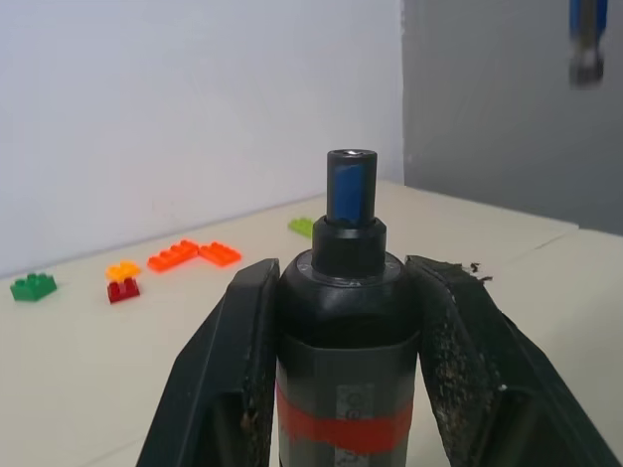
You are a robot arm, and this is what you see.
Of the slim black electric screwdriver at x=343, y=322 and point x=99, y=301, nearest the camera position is the slim black electric screwdriver at x=343, y=322.
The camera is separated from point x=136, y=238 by 59.9 centimeters.
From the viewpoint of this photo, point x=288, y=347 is 8.3 centimeters away.
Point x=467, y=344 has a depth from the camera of 6.3 centimeters.
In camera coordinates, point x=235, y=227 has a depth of 62.9 centimeters.
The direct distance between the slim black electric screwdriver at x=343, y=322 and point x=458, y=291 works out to 2.3 centimeters.
